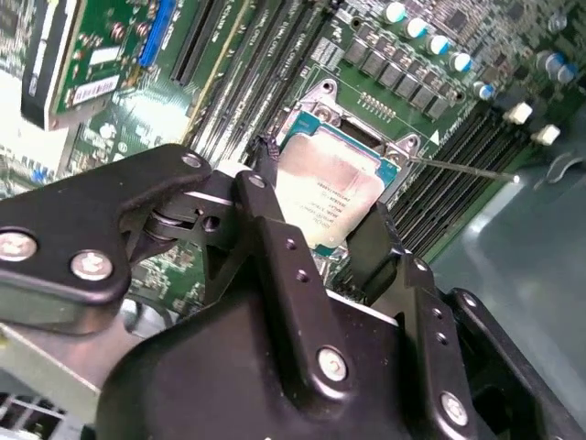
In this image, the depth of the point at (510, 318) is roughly 6.7 inches.
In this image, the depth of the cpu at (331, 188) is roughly 5.7 inches.
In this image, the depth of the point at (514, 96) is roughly 6.9 inches.
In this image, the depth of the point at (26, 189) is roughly 8.7 inches.
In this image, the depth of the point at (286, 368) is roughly 2.5 inches.
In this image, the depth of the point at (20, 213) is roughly 2.5 inches.
